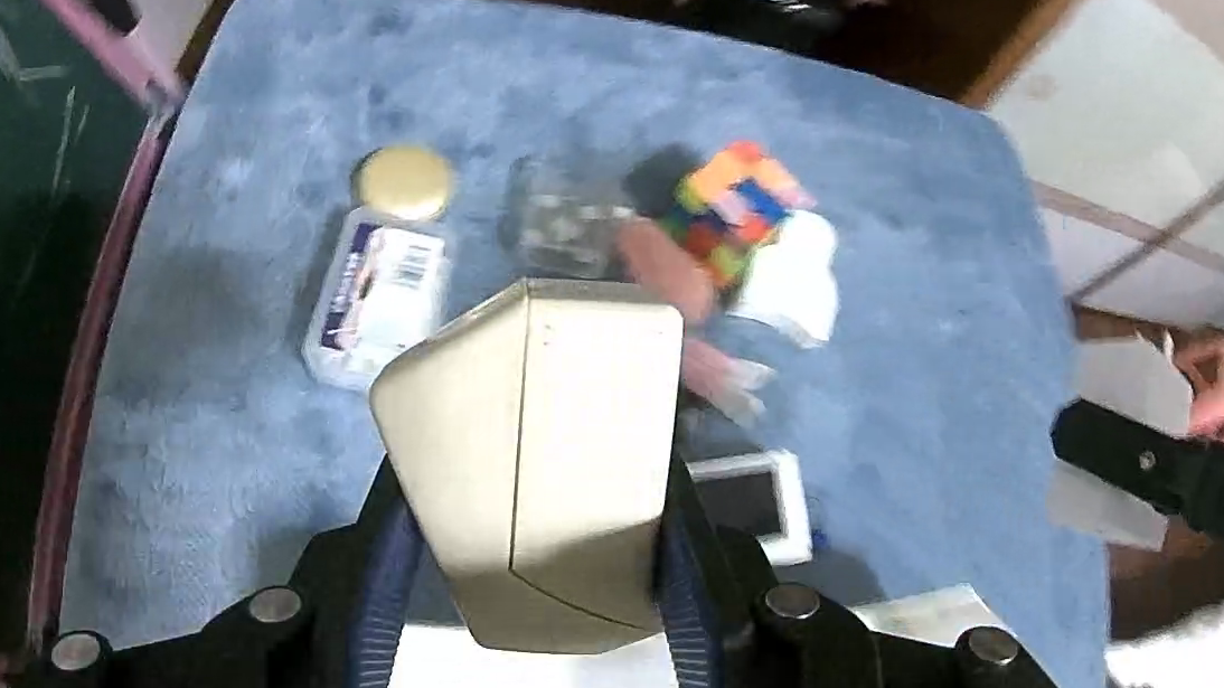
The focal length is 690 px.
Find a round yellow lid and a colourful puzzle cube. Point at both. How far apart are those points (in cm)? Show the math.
Round yellow lid: at (404, 185), depth ≈ 37.4 cm
Colourful puzzle cube: at (740, 210), depth ≈ 35.4 cm
Difference across the image ≈ 18.2 cm
Depth difference = 37.4 − 35.4 = 2.0 cm
Distance = √(difference across the image² + depth difference²) = √(18.2² + 2.0²) = 18.3 cm
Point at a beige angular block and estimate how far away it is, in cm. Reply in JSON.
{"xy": [535, 459], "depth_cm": 9.8}
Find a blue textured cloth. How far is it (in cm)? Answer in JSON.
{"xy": [259, 434], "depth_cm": 32.1}
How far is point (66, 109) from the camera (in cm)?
43.1
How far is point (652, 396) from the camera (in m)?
0.097
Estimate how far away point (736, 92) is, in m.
0.460
